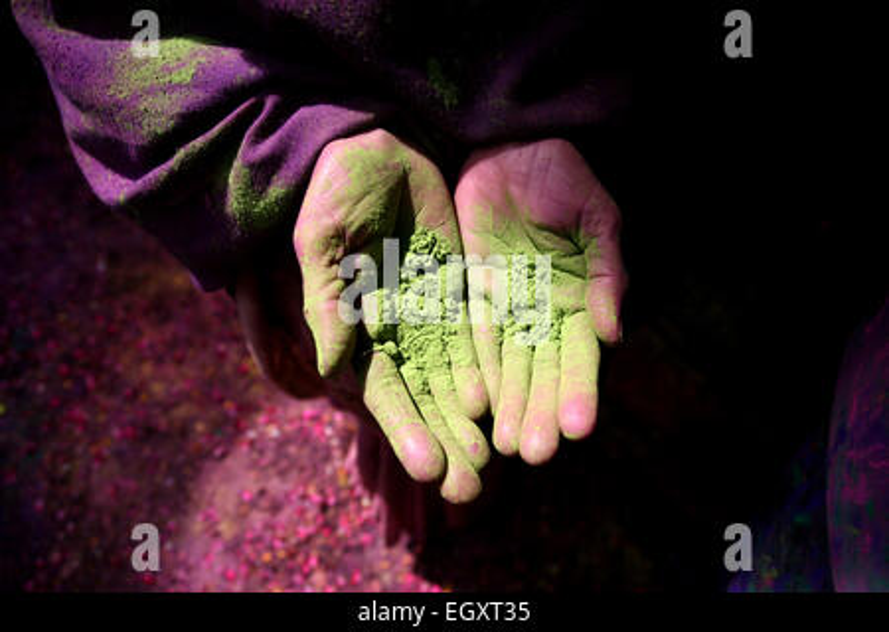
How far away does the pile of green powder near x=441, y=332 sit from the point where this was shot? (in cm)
36.8 centimeters
